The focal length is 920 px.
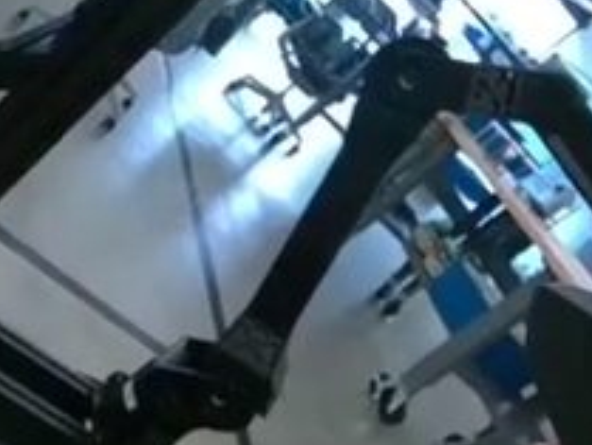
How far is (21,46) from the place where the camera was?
20.20 inches

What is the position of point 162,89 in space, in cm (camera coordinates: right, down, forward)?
(-73.8, -73.4, 500.3)

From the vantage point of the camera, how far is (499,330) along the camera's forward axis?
14.122 ft

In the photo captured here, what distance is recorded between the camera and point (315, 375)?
3974 mm

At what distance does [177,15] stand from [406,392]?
4.05 meters

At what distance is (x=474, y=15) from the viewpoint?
16.747 ft

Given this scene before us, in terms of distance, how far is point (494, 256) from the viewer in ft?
15.20

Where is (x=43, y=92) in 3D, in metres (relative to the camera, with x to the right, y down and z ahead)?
(-0.148, -0.077, 0.523)

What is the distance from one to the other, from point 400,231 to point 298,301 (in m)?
4.43

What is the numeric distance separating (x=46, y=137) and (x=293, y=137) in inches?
187.35

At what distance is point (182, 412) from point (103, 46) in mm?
298

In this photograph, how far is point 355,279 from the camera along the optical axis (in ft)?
17.48

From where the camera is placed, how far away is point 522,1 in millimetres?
5097

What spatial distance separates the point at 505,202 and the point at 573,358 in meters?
4.42

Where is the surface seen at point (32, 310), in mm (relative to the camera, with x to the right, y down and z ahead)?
(-751, 253, 2552)

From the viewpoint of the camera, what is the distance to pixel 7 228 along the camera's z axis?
9.040 feet

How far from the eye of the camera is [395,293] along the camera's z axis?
16.997 feet
